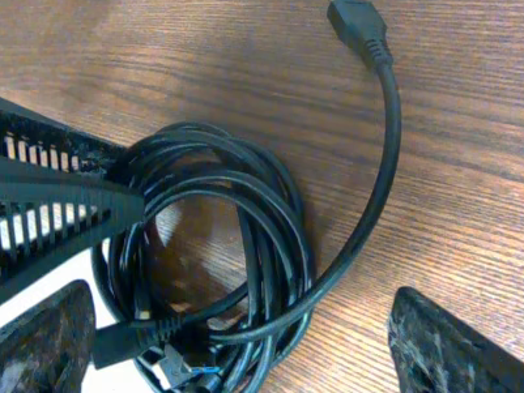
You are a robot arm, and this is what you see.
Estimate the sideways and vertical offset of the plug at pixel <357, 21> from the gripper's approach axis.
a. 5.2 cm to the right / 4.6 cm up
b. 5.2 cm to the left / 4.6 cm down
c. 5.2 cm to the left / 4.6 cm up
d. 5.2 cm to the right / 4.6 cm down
a.
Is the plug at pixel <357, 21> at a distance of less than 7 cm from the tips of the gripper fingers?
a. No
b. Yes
a.
